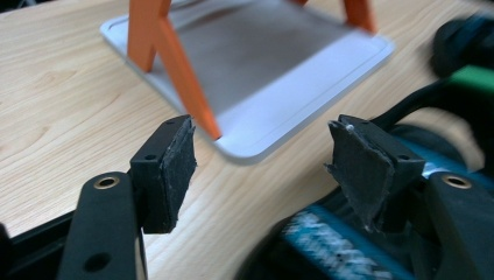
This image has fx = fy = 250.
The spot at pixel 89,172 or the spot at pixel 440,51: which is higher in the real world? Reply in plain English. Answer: It's the spot at pixel 440,51.
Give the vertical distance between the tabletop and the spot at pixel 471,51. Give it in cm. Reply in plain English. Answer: It's 3.8 cm up.
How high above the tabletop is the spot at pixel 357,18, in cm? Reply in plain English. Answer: It's 2.6 cm up.
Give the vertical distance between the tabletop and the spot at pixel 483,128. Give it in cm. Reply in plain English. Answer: Its height is 1.5 cm.
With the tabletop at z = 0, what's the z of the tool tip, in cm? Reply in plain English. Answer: The drop is 8.4 cm.
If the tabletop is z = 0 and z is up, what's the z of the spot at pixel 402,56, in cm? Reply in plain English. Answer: It's 0.0 cm up.
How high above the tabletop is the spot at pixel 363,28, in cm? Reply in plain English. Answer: Its height is 1.9 cm.
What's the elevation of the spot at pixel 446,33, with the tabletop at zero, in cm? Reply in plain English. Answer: It's 3.3 cm up.
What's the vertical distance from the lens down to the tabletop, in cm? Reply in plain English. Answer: It's 16.5 cm up.
